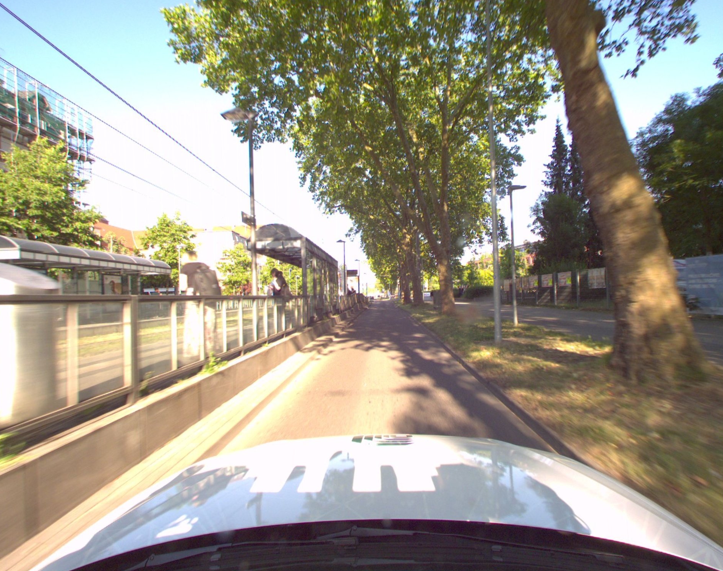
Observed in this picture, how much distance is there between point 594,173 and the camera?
15.6 feet

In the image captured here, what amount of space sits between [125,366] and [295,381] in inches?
130

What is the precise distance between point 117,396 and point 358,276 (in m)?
32.6

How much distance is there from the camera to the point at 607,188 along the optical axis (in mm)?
4613

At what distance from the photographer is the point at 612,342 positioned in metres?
4.66

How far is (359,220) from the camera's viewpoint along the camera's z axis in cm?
4720

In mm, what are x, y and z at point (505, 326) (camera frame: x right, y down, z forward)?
(4561, 1282, 11434)

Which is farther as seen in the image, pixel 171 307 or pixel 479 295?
pixel 479 295

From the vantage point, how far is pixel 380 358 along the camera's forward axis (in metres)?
8.44

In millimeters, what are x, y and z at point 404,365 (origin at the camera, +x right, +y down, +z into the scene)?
(906, 1646, 7605)

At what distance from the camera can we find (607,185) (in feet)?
15.2

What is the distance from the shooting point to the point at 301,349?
9083mm

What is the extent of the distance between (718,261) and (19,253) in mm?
21243

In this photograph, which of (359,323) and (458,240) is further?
(458,240)

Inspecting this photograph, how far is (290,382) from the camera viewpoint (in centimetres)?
634

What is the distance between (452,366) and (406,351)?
2.03m

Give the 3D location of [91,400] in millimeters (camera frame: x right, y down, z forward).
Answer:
(-2017, 850, 2849)

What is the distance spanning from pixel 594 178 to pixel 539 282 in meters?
21.2

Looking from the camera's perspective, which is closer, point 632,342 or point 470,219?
point 632,342

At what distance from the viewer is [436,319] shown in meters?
15.9

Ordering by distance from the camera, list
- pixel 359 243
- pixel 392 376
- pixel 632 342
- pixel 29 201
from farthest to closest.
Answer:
pixel 359 243 → pixel 29 201 → pixel 392 376 → pixel 632 342

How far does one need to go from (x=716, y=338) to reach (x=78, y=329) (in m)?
10.4

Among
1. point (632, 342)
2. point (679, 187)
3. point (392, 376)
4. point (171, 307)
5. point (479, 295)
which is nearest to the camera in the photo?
point (171, 307)
